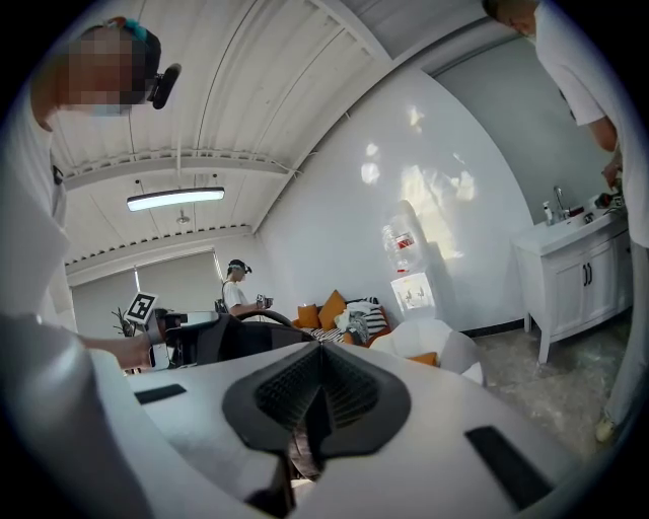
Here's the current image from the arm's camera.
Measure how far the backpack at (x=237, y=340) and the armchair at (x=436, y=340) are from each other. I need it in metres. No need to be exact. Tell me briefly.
About 1.1 m, straight-line.
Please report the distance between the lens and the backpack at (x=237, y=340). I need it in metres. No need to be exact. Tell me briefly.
Close to 0.3 m.
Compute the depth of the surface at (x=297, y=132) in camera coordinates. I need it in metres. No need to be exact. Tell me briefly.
1.5 m, roughly.
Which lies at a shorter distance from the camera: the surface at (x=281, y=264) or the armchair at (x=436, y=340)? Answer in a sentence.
The armchair at (x=436, y=340) is in front.
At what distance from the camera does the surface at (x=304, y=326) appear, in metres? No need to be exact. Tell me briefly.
Depth: 2.4 m.
